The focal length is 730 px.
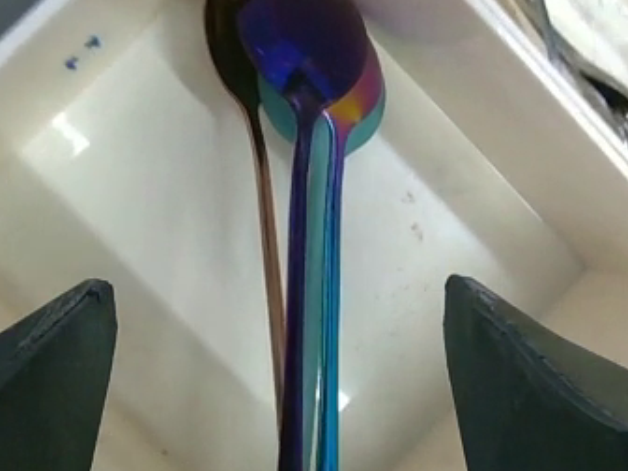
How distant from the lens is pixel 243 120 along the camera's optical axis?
0.228 meters

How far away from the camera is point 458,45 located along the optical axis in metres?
0.191

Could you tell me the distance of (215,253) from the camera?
9.09 inches

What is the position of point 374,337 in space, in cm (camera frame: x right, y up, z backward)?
(1.9, -3.3, -24.1)

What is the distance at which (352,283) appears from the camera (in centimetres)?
23.8

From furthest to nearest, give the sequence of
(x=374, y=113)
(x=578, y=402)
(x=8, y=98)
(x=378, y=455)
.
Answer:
(x=378, y=455) → (x=374, y=113) → (x=8, y=98) → (x=578, y=402)

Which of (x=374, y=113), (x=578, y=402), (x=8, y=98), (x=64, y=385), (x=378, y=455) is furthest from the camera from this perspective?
(x=378, y=455)

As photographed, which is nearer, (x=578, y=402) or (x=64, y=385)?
(x=578, y=402)

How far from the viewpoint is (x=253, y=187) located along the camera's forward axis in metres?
0.231

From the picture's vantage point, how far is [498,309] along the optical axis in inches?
4.90

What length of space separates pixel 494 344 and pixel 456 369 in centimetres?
2.7

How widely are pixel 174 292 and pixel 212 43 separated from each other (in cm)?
7.8

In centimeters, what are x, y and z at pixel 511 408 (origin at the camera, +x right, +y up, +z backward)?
(2.9, -2.5, -10.9)

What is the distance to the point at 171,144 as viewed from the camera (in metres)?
0.226

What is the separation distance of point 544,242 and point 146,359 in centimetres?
13.5

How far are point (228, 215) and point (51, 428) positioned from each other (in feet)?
0.417

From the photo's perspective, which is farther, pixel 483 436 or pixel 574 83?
pixel 574 83

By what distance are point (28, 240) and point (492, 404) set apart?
159 millimetres

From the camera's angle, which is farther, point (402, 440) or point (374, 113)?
point (402, 440)

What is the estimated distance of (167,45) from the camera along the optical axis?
0.224 metres

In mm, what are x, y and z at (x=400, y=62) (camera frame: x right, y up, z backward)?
(27, 55, -230)

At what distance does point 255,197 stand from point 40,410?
0.441ft

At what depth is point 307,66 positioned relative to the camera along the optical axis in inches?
7.81
